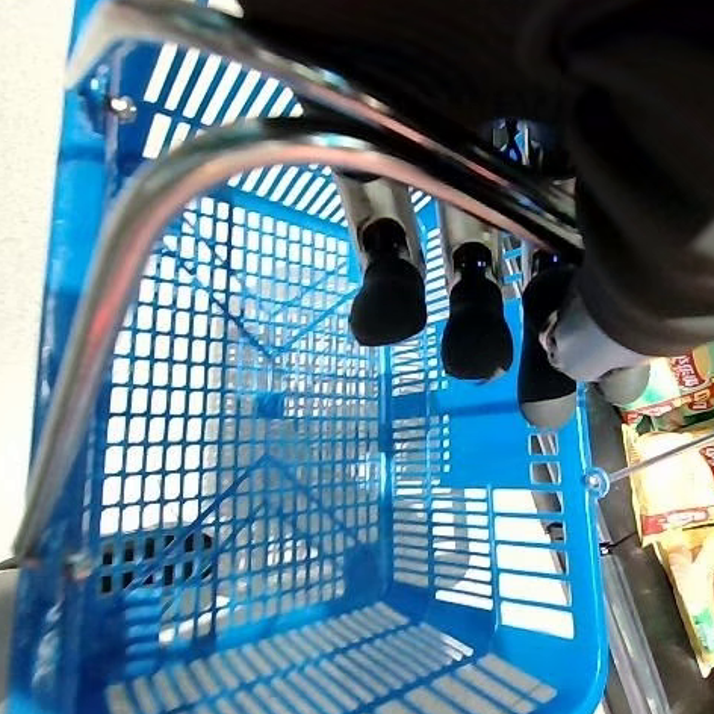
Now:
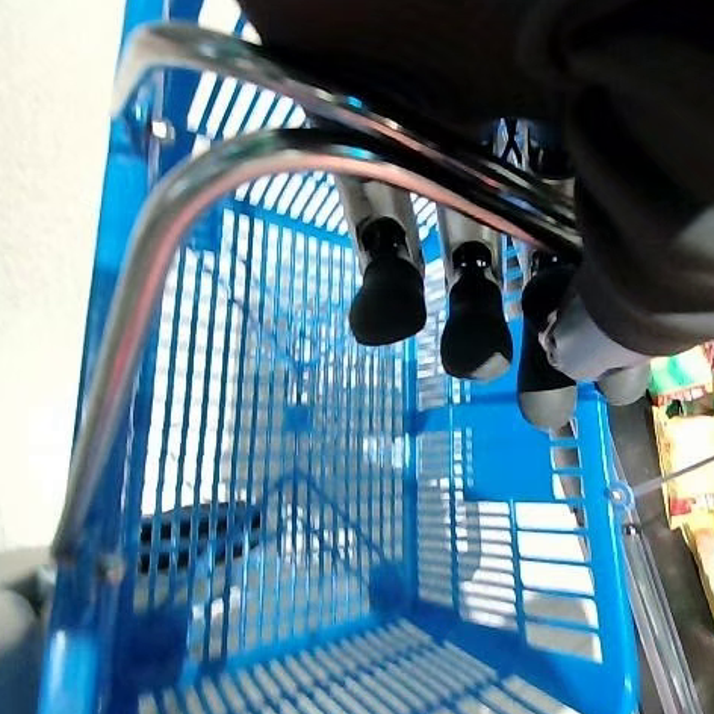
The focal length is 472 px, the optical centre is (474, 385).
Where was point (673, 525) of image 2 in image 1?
[646, 543]
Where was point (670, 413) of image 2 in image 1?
[640, 430]
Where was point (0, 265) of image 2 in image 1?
out of view
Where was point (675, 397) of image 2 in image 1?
[645, 412]
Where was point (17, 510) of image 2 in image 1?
out of view
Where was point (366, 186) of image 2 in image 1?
on the gripper
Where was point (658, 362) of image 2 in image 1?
hidden
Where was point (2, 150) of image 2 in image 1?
out of view
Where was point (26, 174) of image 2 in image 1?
out of view
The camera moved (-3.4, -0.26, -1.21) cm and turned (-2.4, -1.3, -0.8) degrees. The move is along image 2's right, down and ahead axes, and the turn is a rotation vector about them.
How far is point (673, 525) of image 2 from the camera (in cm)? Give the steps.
Same point in image 1: (646, 543)
Lens distortion: small
Corrected for the turn = (646, 543) rotated by (2.4, 1.3, 0.8) degrees = (654, 525)
Parallax in x = 654 - 673 = -19 px
Pixels from centre = 654 - 474 = 180 px
Depth = (focal length * move right - pixels from centre * move ahead) / parallax = (472 * (-3.4) - 180 * (-1.21)) / (-19) = (-1604.8 - (-217.8)) / (-19) = -1387 / (-19) = 73.0 cm
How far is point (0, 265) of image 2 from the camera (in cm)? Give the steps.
Same point in image 1: out of view, so can't triangulate
Depth by eye: about 65.0 cm
